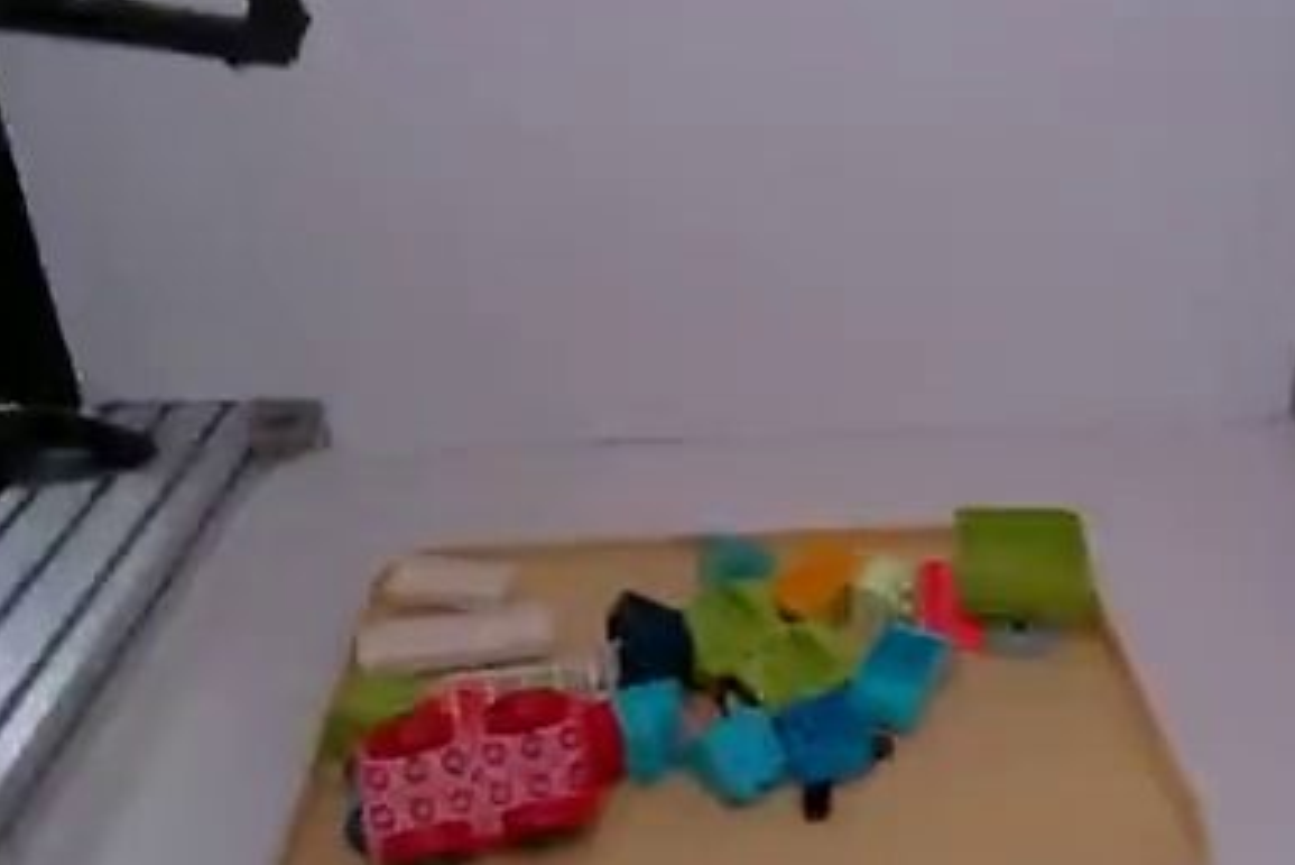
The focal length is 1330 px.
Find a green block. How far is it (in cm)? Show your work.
Location: (1024, 567)
Edges: (956, 567), (1091, 567)
Size in pixels = 1091 - 956 = 135 px
Actual size ≈ 6.4 cm
Depth = focal length × actual size / size in pixels = 1330 × 6.4 / 135 = 63.1 cm
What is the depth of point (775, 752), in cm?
56.9
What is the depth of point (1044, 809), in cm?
55.7
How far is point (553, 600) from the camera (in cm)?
70.5
